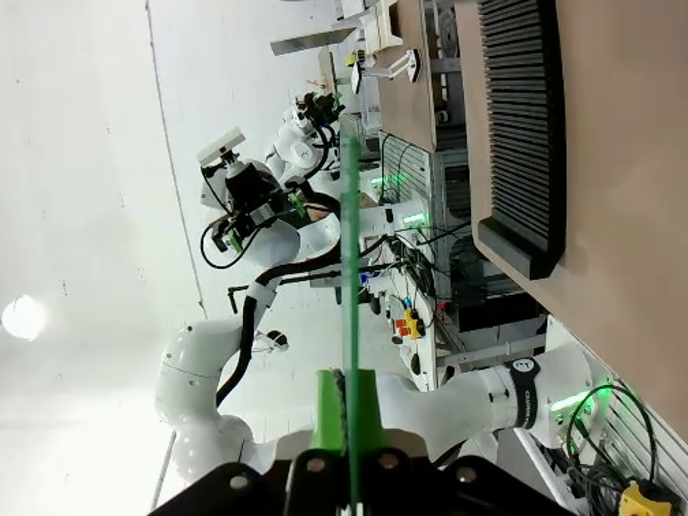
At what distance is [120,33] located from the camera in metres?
3.937

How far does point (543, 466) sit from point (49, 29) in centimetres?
503.6

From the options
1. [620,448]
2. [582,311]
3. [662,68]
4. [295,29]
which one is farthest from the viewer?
[295,29]

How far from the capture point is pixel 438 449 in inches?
29.59

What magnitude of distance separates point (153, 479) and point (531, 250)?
11.609 feet

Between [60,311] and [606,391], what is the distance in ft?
17.945

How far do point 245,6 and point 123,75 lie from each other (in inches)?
51.54

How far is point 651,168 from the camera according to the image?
14.77 inches

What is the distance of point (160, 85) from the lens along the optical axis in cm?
417.5

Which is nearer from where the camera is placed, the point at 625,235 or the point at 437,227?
the point at 625,235

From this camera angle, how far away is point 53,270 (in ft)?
15.341

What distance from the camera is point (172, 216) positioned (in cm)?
478.1

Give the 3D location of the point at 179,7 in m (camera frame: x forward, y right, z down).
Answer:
(3.872, -1.462, -2.255)

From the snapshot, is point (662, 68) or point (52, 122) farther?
point (52, 122)

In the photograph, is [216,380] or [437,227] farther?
[437,227]

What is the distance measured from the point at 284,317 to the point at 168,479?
6.760 feet

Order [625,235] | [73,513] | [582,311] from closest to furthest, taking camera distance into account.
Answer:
[625,235]
[582,311]
[73,513]

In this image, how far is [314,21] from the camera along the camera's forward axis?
4.058 metres

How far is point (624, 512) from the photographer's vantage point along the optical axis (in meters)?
0.564

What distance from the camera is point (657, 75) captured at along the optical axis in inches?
13.32

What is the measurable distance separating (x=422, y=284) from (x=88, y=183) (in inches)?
151.03

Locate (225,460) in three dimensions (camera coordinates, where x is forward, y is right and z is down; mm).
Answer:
(766, -197, 341)

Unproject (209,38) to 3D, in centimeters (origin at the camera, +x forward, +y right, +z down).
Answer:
(402.2, -119.5, -197.0)
